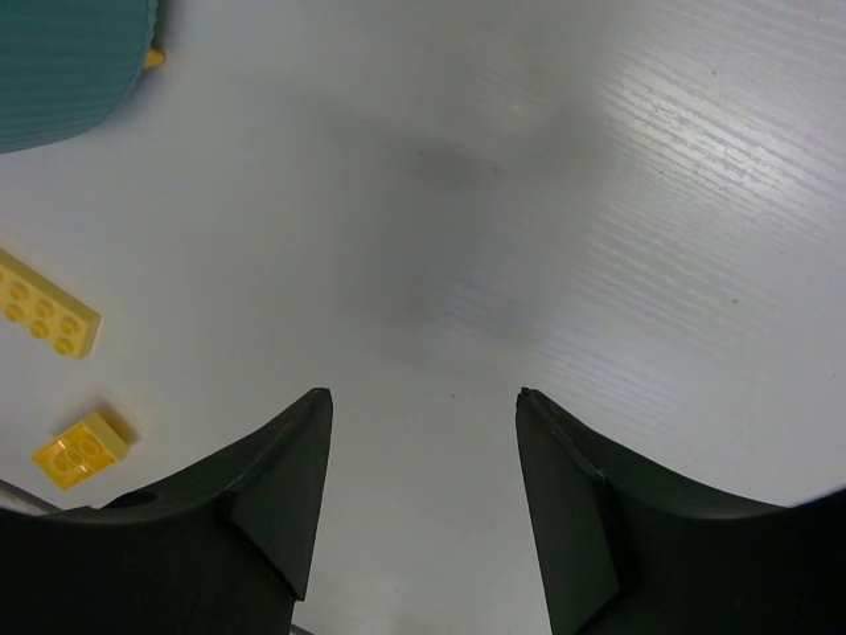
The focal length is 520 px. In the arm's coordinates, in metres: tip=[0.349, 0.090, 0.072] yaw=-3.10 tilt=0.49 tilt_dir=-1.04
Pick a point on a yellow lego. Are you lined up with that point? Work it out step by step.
Yellow lego: at (33, 303)
Where the gripper would land: (473, 292)
Offset right in the image: about -0.237 m
Offset up in the image: about -0.023 m
Image right, in the arm's axes = (cos(yaw), sin(yaw)) = (cos(-3.10), sin(-3.10)) = (-0.999, -0.042)
Image up, in the arm's axes = (-sin(yaw), cos(yaw)) = (0.042, -0.999)
Move = offset right * image right + offset up * image up = -0.237 * (-0.999, -0.042) + (-0.023) * (0.042, -0.999) = (0.236, 0.033) m
Target = tip + move = (0.349, 0.090) + (0.236, 0.033) = (0.585, 0.123) m
Length of the move = sqrt(0.236^2 + 0.033^2) = 0.238 m
Lined up (within 0.02 m)? 0.238 >= 0.02, so no
